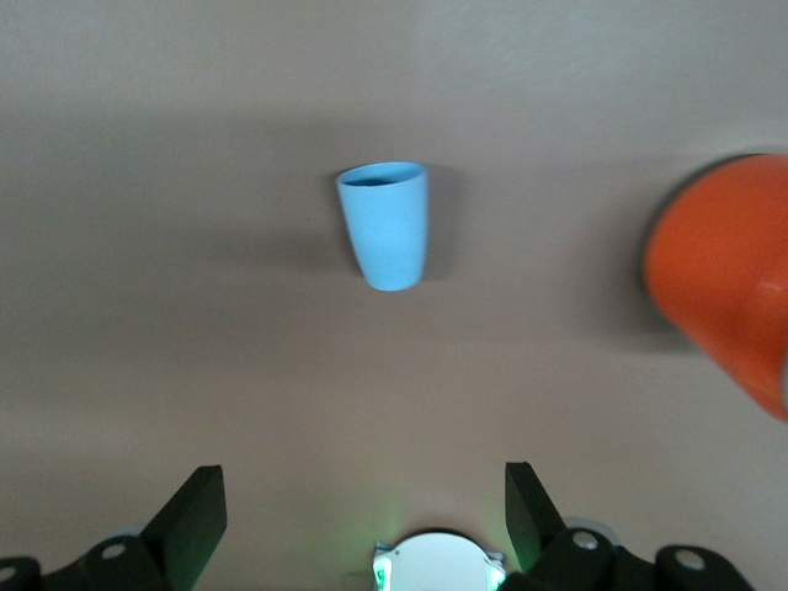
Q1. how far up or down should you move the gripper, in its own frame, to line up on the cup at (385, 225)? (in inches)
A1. Up 3.6 in

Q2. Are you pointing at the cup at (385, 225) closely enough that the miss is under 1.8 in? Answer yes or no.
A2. No

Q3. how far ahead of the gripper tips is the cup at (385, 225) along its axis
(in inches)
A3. 10.3 in

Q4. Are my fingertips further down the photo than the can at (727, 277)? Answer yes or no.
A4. Yes

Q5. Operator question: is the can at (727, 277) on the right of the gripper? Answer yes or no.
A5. Yes

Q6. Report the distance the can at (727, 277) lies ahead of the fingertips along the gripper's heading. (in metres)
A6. 0.191 m

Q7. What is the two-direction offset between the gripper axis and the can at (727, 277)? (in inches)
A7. Right 10.1 in; up 2.1 in

